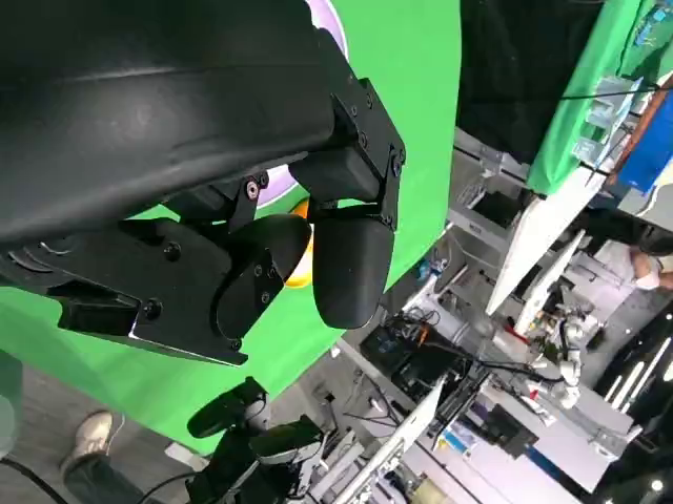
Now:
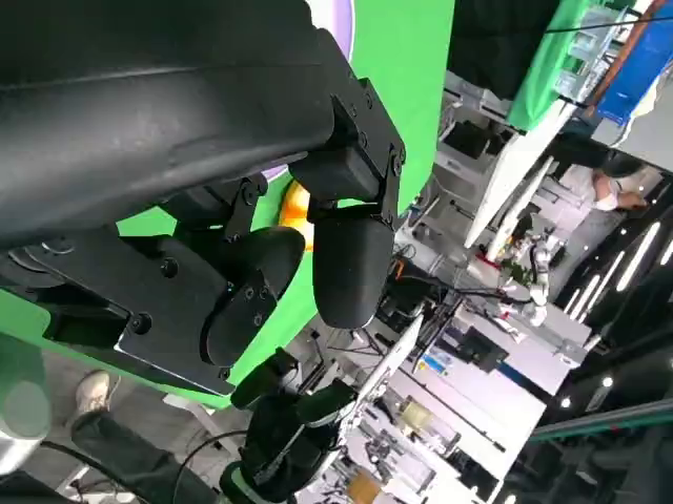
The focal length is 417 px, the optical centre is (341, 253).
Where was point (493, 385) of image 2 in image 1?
[521, 473]
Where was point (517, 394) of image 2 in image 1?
[548, 486]
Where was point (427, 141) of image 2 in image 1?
[438, 194]
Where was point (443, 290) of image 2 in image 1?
[468, 362]
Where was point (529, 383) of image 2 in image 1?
[562, 475]
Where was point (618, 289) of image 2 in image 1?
[666, 378]
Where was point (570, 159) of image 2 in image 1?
[604, 234]
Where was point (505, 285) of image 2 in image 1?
[534, 361]
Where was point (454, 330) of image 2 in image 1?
[479, 407]
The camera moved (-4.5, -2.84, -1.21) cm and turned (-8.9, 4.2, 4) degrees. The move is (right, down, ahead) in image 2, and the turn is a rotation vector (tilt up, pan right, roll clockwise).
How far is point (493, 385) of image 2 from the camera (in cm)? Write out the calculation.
Match in image 1: (521, 473)
Lens distortion: small
Without the rotation = (521, 473) rotated by (8.9, -4.2, -4) degrees = (487, 381)
Disparity in x = 487 - 493 = -6 px, too small to triangulate
Depth by eye ≈ 363.4 cm
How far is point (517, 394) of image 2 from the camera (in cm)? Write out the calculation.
Match in image 1: (548, 486)
Lens distortion: small
Without the rotation = (548, 486) rotated by (8.9, -4.2, -4) degrees = (511, 389)
Disparity in x = 511 - 517 = -6 px, too small to triangulate
Depth by eye ≈ 362.4 cm
